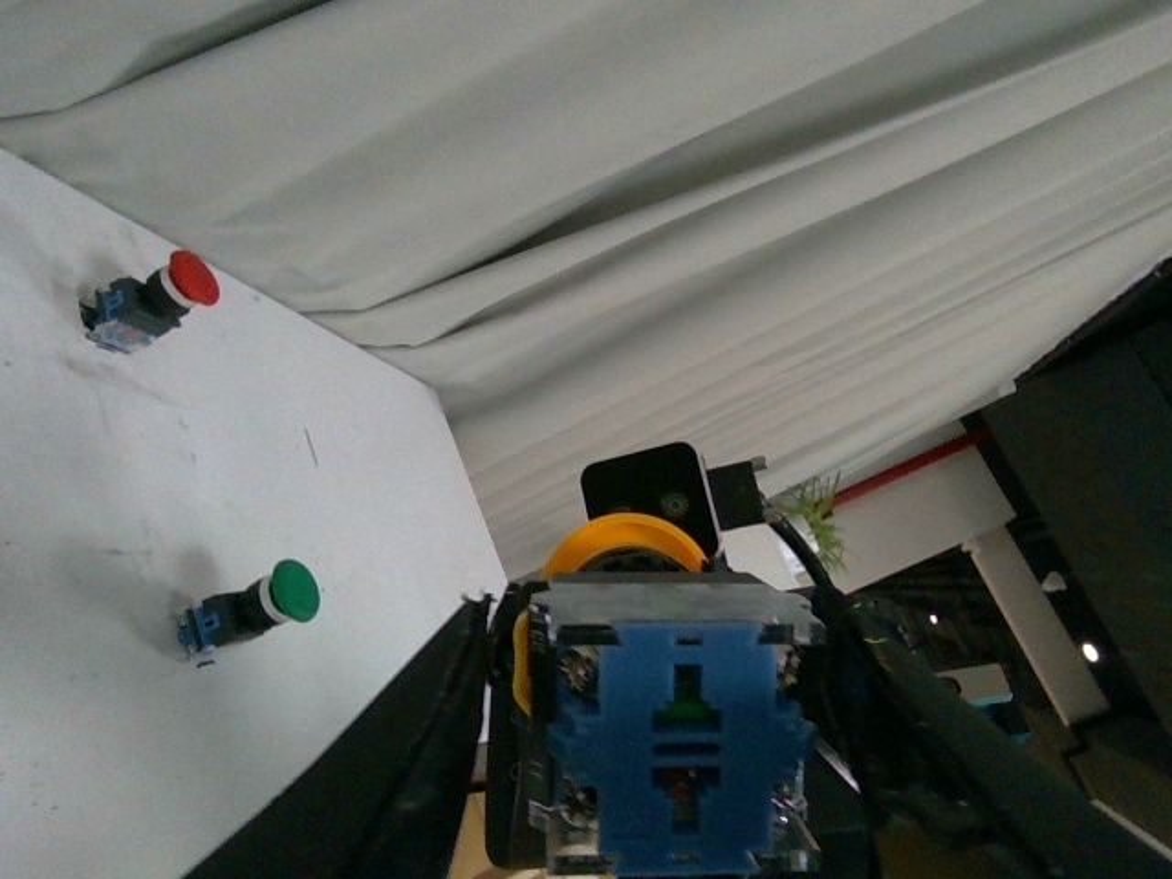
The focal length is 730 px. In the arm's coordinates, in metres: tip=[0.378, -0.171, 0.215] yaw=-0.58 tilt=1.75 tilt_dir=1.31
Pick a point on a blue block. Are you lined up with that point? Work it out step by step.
Blue block: pixel (678, 733)
Where the gripper would land, going straight down: (651, 602)
Offset right in the picture ≈ 0.011 m
Offset up in the picture ≈ -0.015 m
Picture right, in the arm's axes = (cos(yaw), sin(yaw)) = (cos(-0.58), sin(-0.58)) = (0.836, -0.548)
Picture up, in the arm's axes = (-sin(yaw), cos(yaw)) = (0.548, 0.836)
Move = offset right × picture right + offset up × picture up = 0.011 × (0.836, -0.548) + (-0.015) × (0.548, 0.836) = (0.001, -0.019) m
Target = tip + move = (0.378, -0.171) + (0.001, -0.019) = (0.379, -0.190) m
Length of the move = √(0.001² + (-0.019)²) = 0.019 m
Lined up (within 0.02 m)? 0.019 < 0.02, so yes
